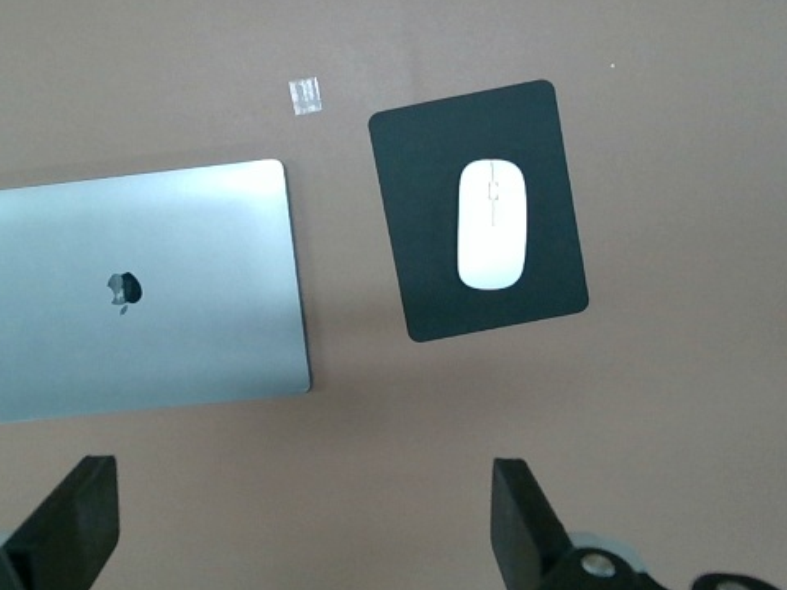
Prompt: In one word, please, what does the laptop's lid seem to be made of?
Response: Metal

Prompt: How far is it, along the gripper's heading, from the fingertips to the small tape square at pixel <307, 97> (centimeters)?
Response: 40.4

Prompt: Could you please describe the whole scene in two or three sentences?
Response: A closed silver laptop with an Apple logo lies on a plain brownish-grey surface, partly cut off by the left edge of the photo. To its right, a white computer mouse rests on a dark mouse pad, and a small, shiny, clear or whitish square sits on the surface between the laptop and the pad, a little above them. Two dark gripper fingers reach in from the bottom of the view.

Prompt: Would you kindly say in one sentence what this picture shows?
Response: The picture shows a laptop and a computer mouse on a dark pad, seen from above on a plain surface, with dark gripper fingers at the bottom edge.

